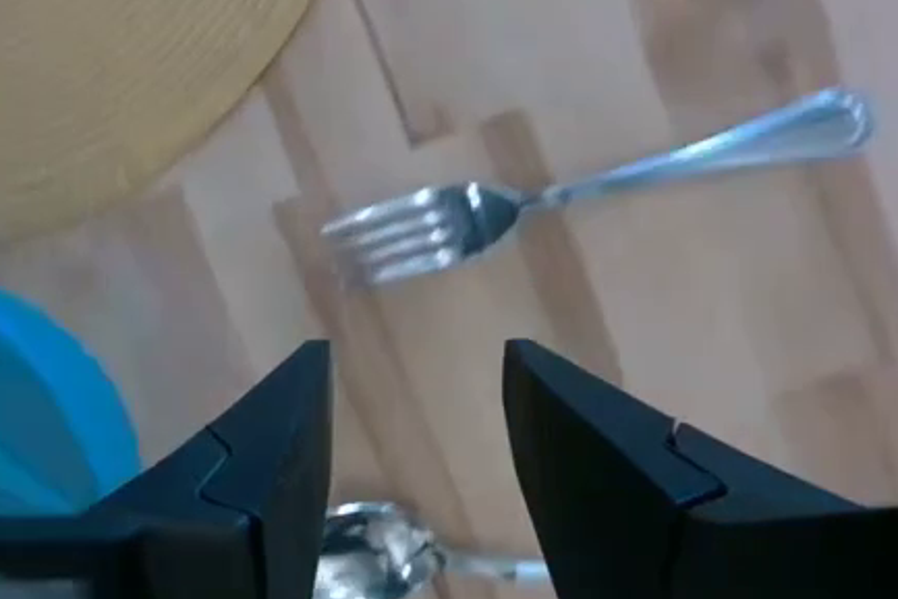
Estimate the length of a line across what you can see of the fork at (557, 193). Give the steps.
Physical size ≈ 18.8 cm
Endpoints: (339, 255), (868, 105)
Apparent size = sqrt((868 - 339)^2 + (255 - 105)^2) = 550 px
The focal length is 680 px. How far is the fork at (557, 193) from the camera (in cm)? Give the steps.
Distance from the camera = focal length * physical size / apparent size = 680 * 18.8 / 550 = 23.2 cm
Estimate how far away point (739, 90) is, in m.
0.23
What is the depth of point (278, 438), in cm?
7.3
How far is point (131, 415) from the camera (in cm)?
26.8
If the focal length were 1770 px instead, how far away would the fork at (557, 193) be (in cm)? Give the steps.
Distance from the camera = focal length * physical size / apparent size = 1770 * 18.8 / 550 = 60.5 cm
